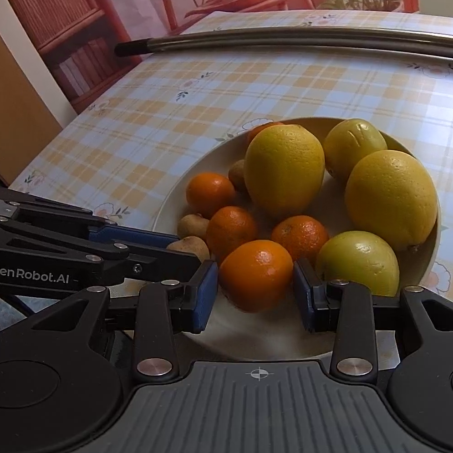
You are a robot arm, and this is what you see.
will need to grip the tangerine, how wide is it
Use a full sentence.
The estimated width of the tangerine is 3.4 centimeters.
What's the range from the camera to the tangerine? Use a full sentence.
By my estimate, the tangerine is 14.2 centimeters from the camera.
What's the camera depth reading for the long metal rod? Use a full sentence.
The range from the camera to the long metal rod is 37.3 centimeters.
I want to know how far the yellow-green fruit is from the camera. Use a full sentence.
By my estimate, the yellow-green fruit is 15.5 centimeters from the camera.
